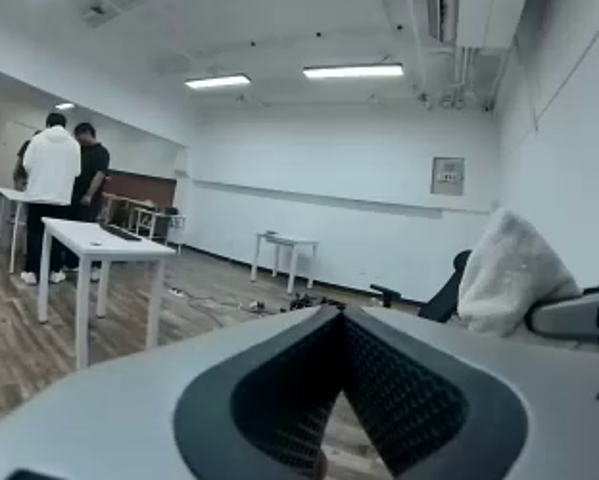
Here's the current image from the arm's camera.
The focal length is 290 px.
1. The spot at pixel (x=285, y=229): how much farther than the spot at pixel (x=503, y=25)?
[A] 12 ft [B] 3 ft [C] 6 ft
[A]
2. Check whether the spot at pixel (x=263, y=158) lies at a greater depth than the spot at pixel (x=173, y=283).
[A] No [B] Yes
[B]
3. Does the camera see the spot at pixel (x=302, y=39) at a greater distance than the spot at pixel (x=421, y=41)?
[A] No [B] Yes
[B]
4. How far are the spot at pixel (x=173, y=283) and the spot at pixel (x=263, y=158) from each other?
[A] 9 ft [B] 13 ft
[A]
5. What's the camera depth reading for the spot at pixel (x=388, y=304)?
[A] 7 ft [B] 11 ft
[A]
